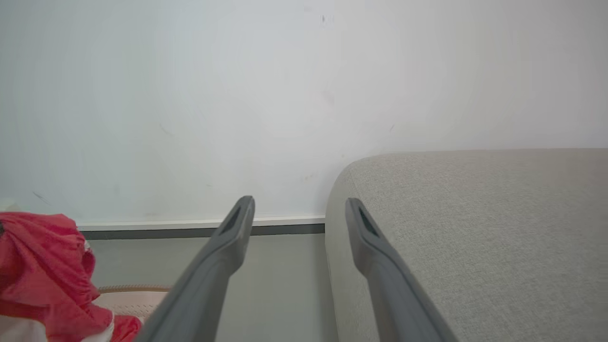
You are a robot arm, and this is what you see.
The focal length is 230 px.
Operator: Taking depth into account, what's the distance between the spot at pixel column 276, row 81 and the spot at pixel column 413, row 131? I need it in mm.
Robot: 372 millimetres.
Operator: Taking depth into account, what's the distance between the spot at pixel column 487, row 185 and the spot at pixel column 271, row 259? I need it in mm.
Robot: 558 millimetres.
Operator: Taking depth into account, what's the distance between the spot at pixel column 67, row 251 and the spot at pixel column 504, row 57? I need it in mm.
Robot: 868 millimetres.
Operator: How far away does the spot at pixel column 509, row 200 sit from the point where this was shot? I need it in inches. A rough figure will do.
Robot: 12 inches.
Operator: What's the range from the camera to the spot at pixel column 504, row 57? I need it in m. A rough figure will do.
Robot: 0.51 metres.
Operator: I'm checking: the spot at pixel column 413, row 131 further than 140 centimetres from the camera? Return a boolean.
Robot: False
